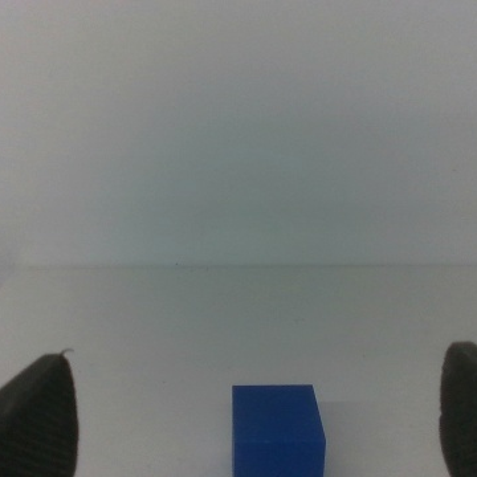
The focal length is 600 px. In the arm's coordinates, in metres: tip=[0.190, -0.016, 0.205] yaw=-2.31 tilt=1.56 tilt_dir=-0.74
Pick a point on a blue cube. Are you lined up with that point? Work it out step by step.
Blue cube: at (277, 428)
Where the gripper would land if lowered straight down: below the picture
Offset right in the picture ≈ 0.023 m
Offset up in the picture ≈ 0.169 m
Picture right, in the arm's axes = (cos(yaw), sin(yaw)) = (cos(-2.31), sin(-2.31)) = (-0.674, -0.739)
Picture up, in the arm's axes = (-sin(yaw), cos(yaw)) = (0.739, -0.674)
Move = offset right · picture right + offset up · picture up = 0.023 · (-0.674, -0.739) + 0.169 · (0.739, -0.674) = (0.109, -0.131) m
Target = tip + move = (0.190, -0.016) + (0.109, -0.131) = (0.299, -0.147) m
Distance to move = √(0.109² + (-0.131)²) = 0.170 m
Lined up (within 0.02 m)? 0.170 ≥ 0.02, so no
